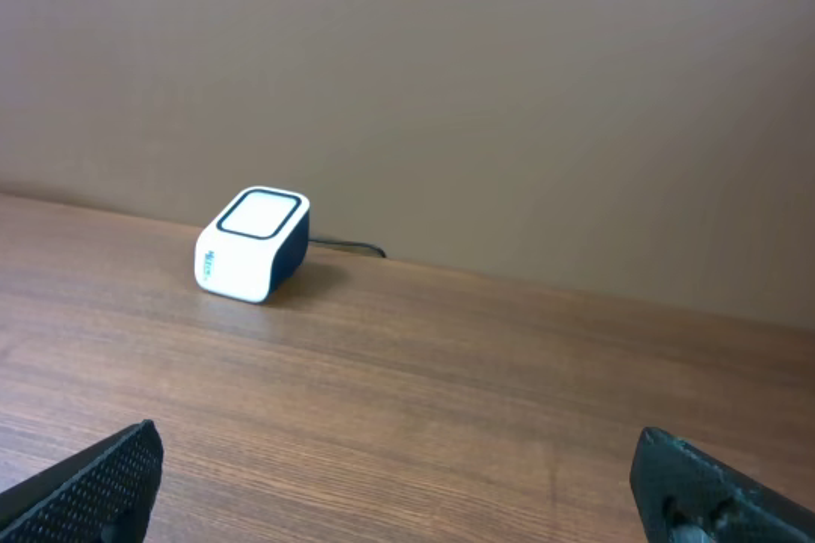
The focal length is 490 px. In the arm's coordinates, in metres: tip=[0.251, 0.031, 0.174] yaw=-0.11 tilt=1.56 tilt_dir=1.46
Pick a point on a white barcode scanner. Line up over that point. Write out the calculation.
White barcode scanner: at (252, 243)
Where the gripper would land: below the image
Gap right in the image ≈ -0.135 m
Gap up in the image ≈ 0.387 m
Image right, in the arm's axes = (cos(yaw), sin(yaw)) = (cos(-0.11), sin(-0.11)) = (0.994, -0.110)
Image up, in the arm's axes = (-sin(yaw), cos(yaw)) = (0.110, 0.994)
Move = gap right * image right + gap up * image up = -0.135 * (0.994, -0.110) + 0.387 * (0.110, 0.994) = (-0.092, 0.400) m
Goal = tip + move = (0.251, 0.031) + (-0.092, 0.400) = (0.159, 0.431) m
Distance to move = sqrt((-0.092)^2 + 0.400^2) = 0.410 m
Already lined up (within 0.02 m)? 0.410 >= 0.02, so no
